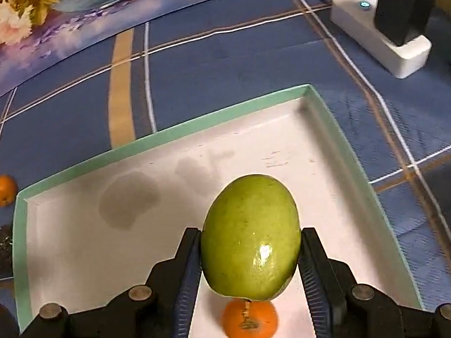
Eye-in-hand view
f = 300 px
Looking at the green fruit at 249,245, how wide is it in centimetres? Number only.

4

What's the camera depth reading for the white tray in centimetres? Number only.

23

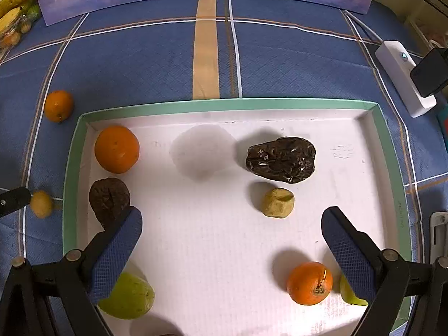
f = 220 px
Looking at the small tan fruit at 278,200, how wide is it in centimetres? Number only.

2

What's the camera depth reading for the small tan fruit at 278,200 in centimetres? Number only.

16

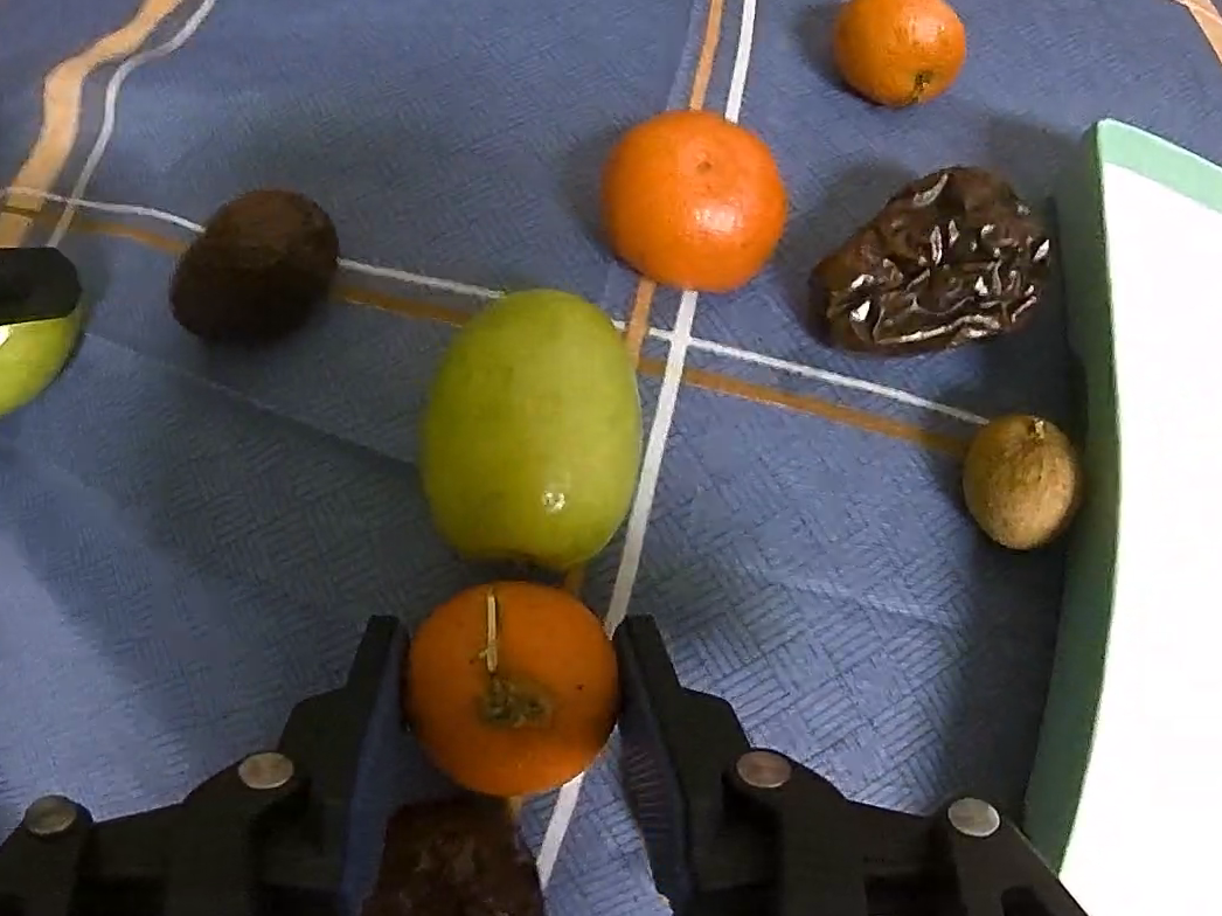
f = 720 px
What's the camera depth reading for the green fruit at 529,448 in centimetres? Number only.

11

